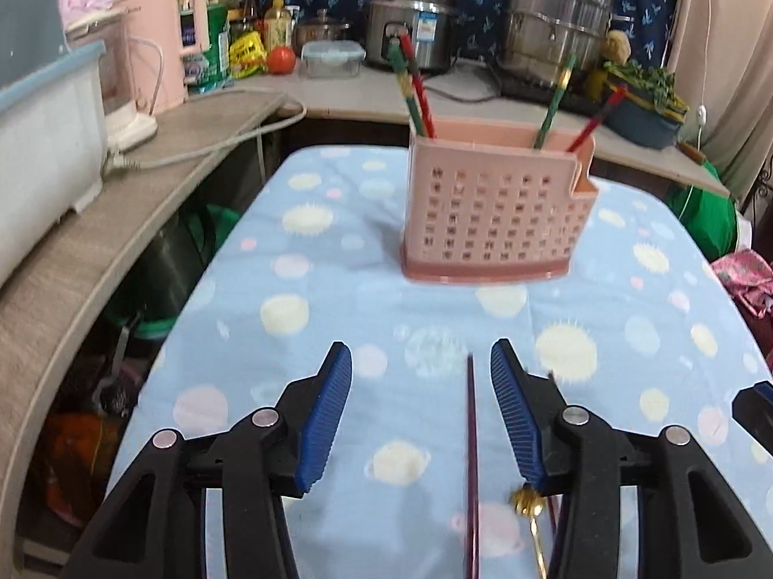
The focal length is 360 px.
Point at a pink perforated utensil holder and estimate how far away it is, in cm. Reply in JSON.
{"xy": [494, 211], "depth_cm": 30.2}
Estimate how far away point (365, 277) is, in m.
0.346
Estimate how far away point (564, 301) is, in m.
0.341
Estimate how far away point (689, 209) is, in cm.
81.8
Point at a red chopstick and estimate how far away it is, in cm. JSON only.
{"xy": [610, 106], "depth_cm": 24.6}
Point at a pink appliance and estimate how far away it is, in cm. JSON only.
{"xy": [167, 20], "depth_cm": 40.3}
